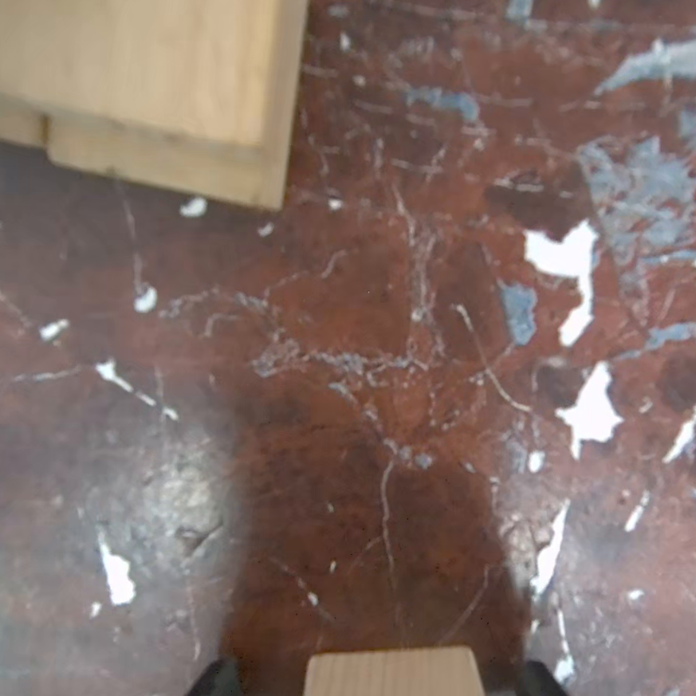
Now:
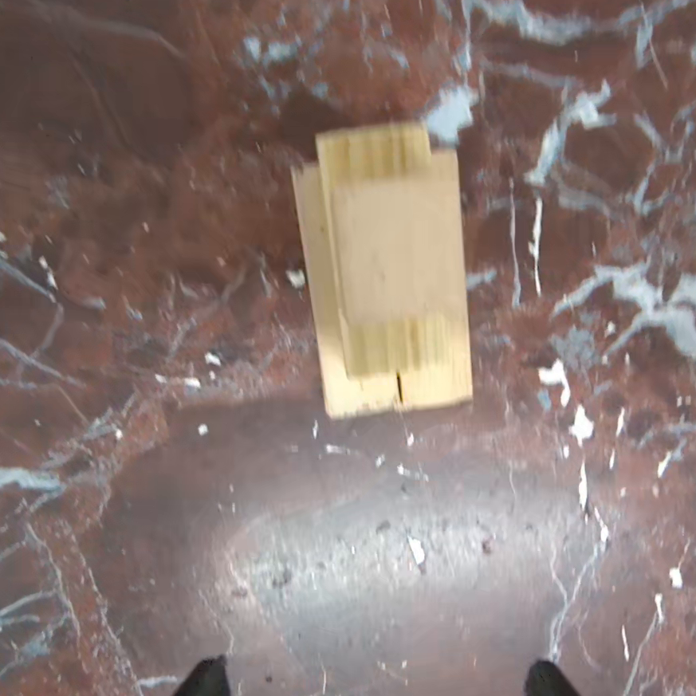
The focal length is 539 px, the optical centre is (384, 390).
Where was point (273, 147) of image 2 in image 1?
out of view
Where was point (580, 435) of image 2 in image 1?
[580, 433]
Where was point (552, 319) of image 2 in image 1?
[607, 95]
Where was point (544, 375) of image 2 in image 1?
[538, 249]
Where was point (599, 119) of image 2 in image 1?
out of view
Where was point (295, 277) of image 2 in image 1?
out of view
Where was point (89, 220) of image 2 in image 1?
out of view
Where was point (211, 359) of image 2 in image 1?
out of view
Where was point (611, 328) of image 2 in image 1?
out of view
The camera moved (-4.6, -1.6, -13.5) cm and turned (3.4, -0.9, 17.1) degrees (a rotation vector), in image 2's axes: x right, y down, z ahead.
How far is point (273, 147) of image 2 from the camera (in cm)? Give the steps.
In image 1: out of view, so can't triangulate
Depth by eye ≈ 19.1 cm
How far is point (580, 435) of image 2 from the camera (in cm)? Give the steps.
In image 1: (580, 433)
Lens distortion: small
Without the rotation = (580, 433) rotated by (-3.4, 0.9, -17.1) degrees = (599, 404)
Disparity in y = 404 − 435 = -31 px
Pixels from centre = 404 − 390 = 14 px
Depth = (focal length × move down − pixels from centre × move ahead) ÷ disparity = (539 × (-1.6) − 14 × (-13.5)) ÷ (-31) = (-862.4 − (-189)) ÷ (-31) = -673.4 ÷ (-31) = 21.7 cm
